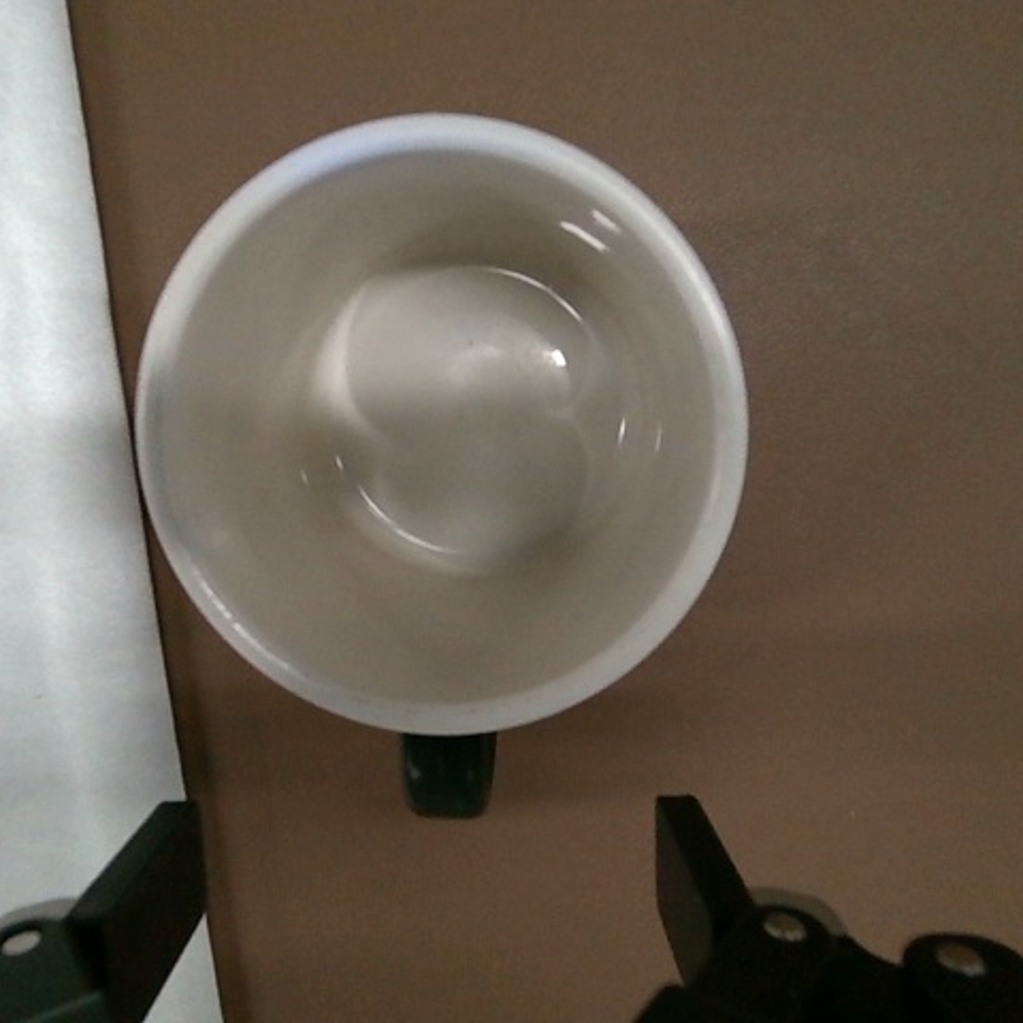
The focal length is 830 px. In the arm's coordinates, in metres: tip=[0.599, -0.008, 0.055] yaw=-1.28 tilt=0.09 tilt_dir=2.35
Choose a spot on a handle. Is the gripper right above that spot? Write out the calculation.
Handle: at (448, 768)
Going straight down, the gripper lands at: (436, 792)
Gap right in the picture: about 0.003 m
Gap up in the picture: about 0.005 m
Picture right, in the arm's axes = (cos(yaw), sin(yaw)) = (cos(-1.28), sin(-1.28)) = (0.287, -0.958)
Picture up, in the arm's axes = (-sin(yaw), cos(yaw)) = (0.958, 0.287)
Move = gap right * picture right + gap up * picture up = 0.003 * (0.287, -0.958) + 0.005 * (0.958, 0.287) = (0.006, -0.001) m
Target = tip + move = (0.599, -0.008) + (0.006, -0.001) = (0.605, -0.009) m
Distance to move = sqrt(0.006^2 + (-0.001)^2) = 0.006 m
Lined up (within 0.02 m)? 0.006 < 0.02, so yes
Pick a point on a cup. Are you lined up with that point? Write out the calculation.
Cup: at (444, 427)
Going straight down, the gripper lands at: (436, 792)
Gap right in the picture: about -0.003 m
Gap up in the picture: about 0.074 m
Picture right, in the arm's axes = (cos(yaw), sin(yaw)) = (cos(-1.28), sin(-1.28)) = (0.287, -0.958)
Picture up, in the arm's axes = (-sin(yaw), cos(yaw)) = (0.958, 0.287)
Move = gap right * picture right + gap up * picture up = -0.003 * (0.287, -0.958) + 0.074 * (0.958, 0.287) = (0.070, 0.024) m
Target = tip + move = (0.599, -0.008) + (0.070, 0.024) = (0.669, 0.016) m
Distance to move = sqrt(0.070^2 + 0.024^2) = 0.074 m
Lined up (within 0.02 m)? 0.074 >= 0.02, so no
